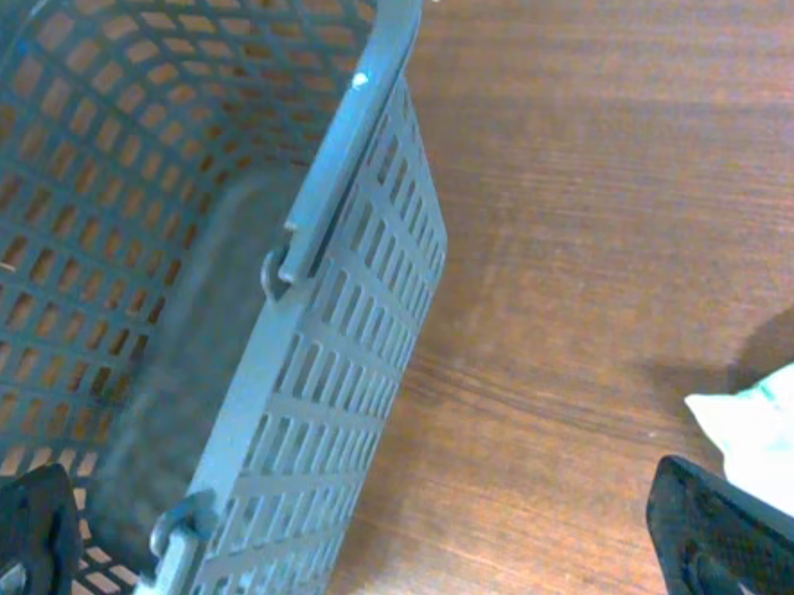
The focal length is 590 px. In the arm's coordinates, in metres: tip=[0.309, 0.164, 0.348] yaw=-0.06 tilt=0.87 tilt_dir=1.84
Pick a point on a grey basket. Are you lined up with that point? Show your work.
Grey basket: at (349, 142)
Going straight down, the gripper lands at: (550, 501)
Error right in the image ≈ -0.035 m
Error up in the image ≈ 0.122 m
Image right, in the arm's axes = (cos(yaw), sin(yaw)) = (cos(-0.06), sin(-0.06)) = (0.998, -0.060)
Image up, in the arm's axes = (-sin(yaw), cos(yaw)) = (0.060, 0.998)
Move = error right * image right + error up * image up = -0.035 * (0.998, -0.060) + 0.122 * (0.060, 0.998) = (-0.028, 0.124) m
Target = tip + move = (0.309, 0.164) + (-0.028, 0.124) = (0.281, 0.288) m
Length of the move = sqrt((-0.028)^2 + 0.124^2) = 0.127 m
Lined up (within 0.02 m)? 0.127 >= 0.02, so no
